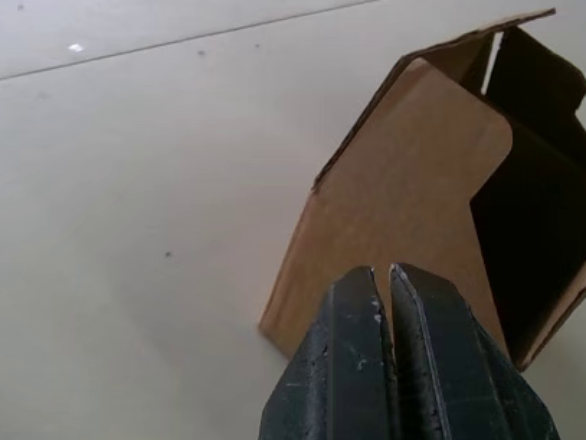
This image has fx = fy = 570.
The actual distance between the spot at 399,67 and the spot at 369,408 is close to 9.5 centimetres.
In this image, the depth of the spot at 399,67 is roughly 13.6 centimetres.
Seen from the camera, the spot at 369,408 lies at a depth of 6.1 centimetres.
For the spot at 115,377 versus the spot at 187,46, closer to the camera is the spot at 115,377.
